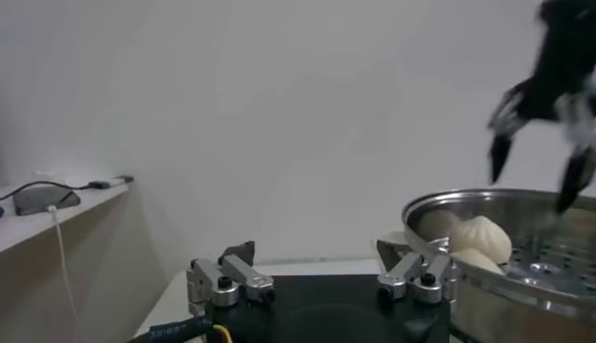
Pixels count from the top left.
(1) Camera distance of the spot at (33, 171)? No need to be exact.
Solution: Roughly 65 cm.
(2) The spot at (365, 29) — depth? No need to be exact.
Solution: About 61 cm.
(3) Distance of the spot at (355, 55) from the lens? No need to be exact.
Solution: Looks like 62 cm.
(4) Tell me how far it is between the spot at (531, 218) and the spot at (264, 51). No need to be exact.
Solution: Close to 54 cm.
